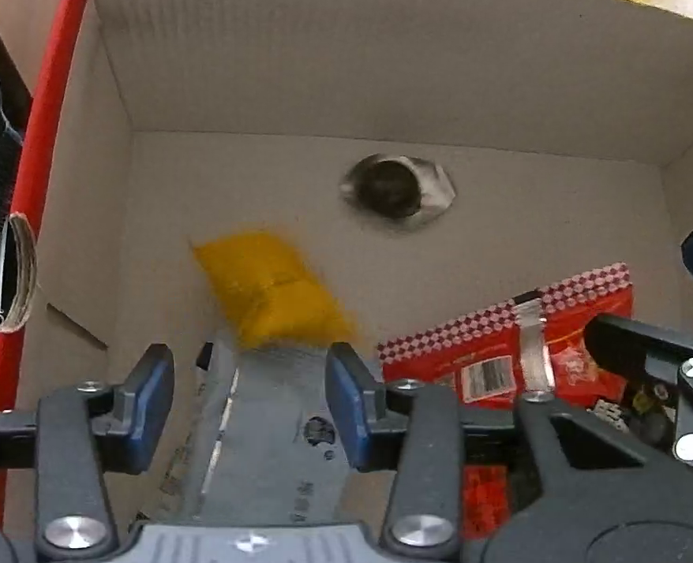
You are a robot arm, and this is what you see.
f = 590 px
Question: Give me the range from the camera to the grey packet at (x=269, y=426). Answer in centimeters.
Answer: 19.1 cm

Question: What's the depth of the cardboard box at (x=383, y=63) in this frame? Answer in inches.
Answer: 8.3 in

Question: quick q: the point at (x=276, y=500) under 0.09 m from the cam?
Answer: no

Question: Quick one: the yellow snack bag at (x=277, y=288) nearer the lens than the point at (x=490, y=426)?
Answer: no

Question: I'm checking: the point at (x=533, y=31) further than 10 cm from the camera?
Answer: yes

